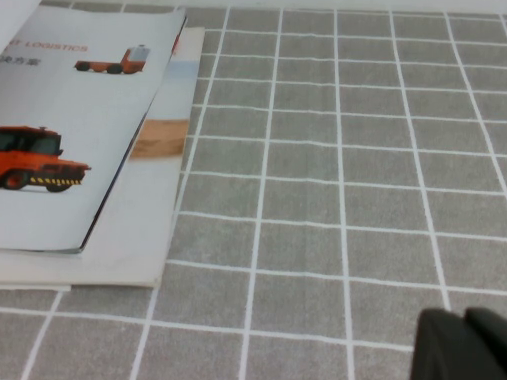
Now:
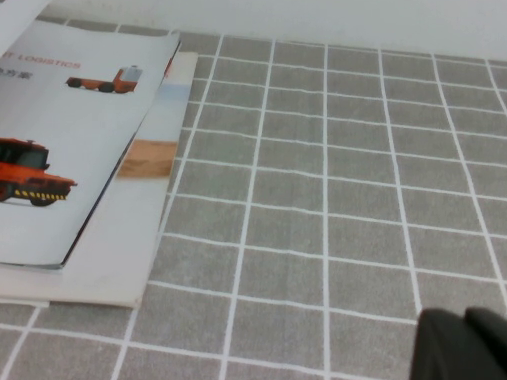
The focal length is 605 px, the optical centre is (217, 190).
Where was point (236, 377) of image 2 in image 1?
[259, 350]
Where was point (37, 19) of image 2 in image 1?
[41, 4]
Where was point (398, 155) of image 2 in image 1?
[414, 119]
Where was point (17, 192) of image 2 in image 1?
[33, 179]
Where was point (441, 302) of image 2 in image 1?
[463, 265]
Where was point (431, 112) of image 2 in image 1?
[446, 72]
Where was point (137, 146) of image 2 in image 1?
[148, 126]
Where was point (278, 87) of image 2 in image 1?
[288, 57]
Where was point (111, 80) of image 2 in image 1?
[119, 61]
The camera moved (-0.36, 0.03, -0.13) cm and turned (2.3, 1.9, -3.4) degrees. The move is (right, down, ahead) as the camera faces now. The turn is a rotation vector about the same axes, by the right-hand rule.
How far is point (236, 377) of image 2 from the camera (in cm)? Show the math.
In image 1: (259, 350)
Lens distortion: small
With the camera's turn undone = (259, 350) rotated by (-2.3, -1.9, 3.4) degrees = (229, 378)
Disparity in x = 229 - 236 = -7 px, too small to triangulate
Depth by eye ≈ 28.4 cm
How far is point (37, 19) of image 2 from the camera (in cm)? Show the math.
In image 1: (41, 4)
Lens distortion: small
With the camera's turn undone = (41, 4) rotated by (-2.3, -1.9, 3.4) degrees = (32, 18)
Disparity in x = 32 - 37 = -5 px, too small to triangulate
Depth by eye ≈ 57.3 cm
